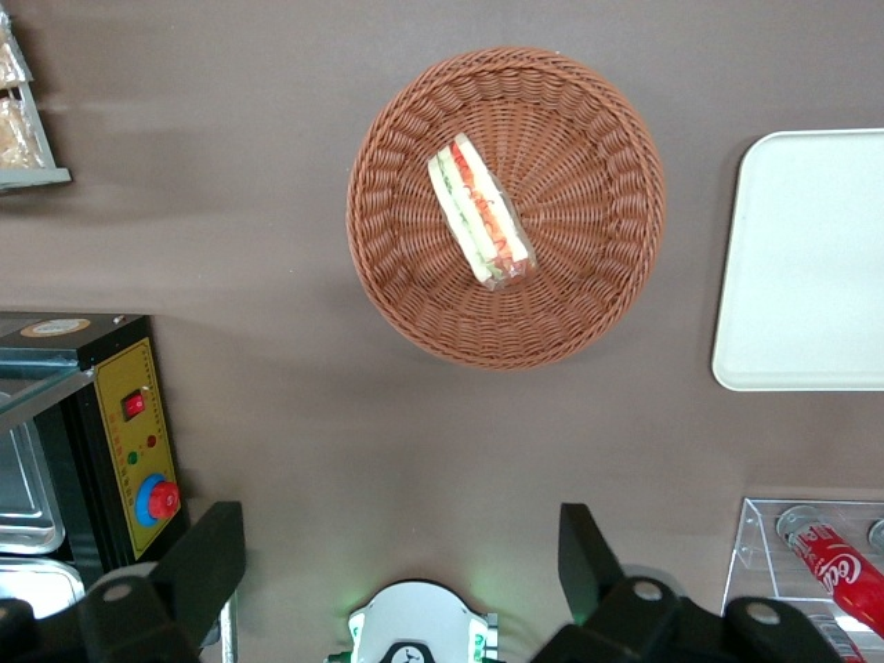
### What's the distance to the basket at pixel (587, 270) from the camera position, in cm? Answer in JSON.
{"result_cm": 54.5}

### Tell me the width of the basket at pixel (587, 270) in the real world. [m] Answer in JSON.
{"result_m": 0.288}

